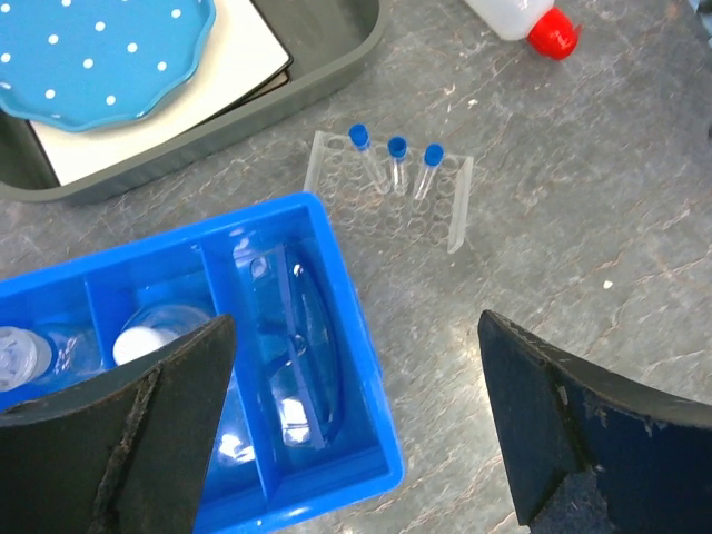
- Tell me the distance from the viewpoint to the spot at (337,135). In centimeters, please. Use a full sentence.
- The distance between the lens and the spot at (337,135) is 39 centimeters.
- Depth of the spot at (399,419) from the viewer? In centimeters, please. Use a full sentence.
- The spot at (399,419) has a depth from the camera of 35 centimeters.
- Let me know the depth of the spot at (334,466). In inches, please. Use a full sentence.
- The spot at (334,466) has a depth from the camera of 12 inches.
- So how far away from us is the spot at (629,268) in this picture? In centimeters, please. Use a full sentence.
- The spot at (629,268) is at a depth of 38 centimeters.
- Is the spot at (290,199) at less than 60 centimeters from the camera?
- yes
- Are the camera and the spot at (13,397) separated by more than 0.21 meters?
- yes
